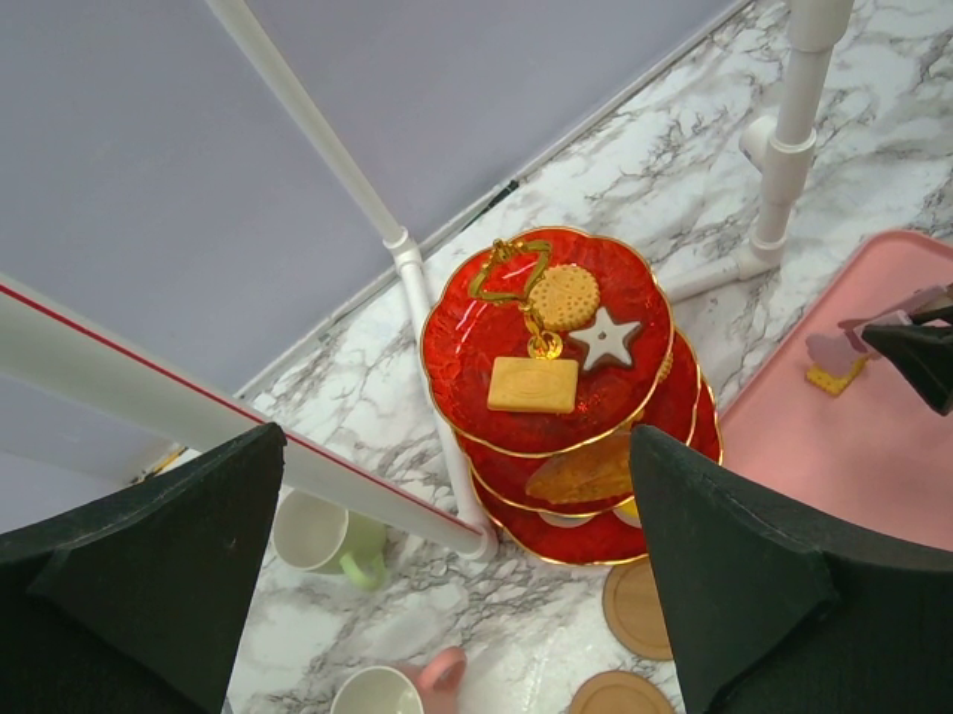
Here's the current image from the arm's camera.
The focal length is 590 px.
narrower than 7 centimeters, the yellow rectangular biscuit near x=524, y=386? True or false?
True
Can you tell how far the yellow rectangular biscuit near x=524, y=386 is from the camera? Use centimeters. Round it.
It's about 37 centimeters away.
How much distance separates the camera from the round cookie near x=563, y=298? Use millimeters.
Roughly 388 millimeters.
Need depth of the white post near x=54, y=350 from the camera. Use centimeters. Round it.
About 17 centimeters.
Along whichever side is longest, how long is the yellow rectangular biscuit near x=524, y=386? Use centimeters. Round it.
5 centimeters end to end.
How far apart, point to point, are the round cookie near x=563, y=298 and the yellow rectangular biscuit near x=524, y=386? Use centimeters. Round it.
It's about 7 centimeters.
